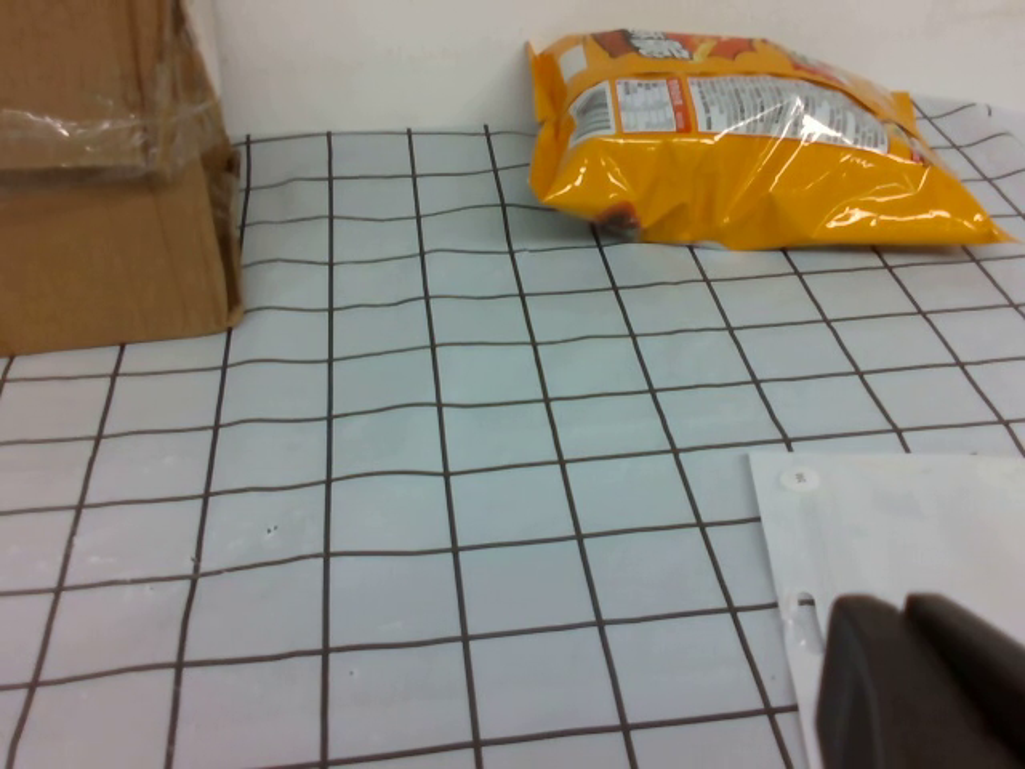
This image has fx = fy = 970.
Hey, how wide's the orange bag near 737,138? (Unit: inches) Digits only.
4.9
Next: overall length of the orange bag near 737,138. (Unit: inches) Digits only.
8.6
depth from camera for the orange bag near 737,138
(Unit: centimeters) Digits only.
50.5
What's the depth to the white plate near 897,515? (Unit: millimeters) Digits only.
402
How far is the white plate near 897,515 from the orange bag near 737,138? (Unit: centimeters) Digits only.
21.4
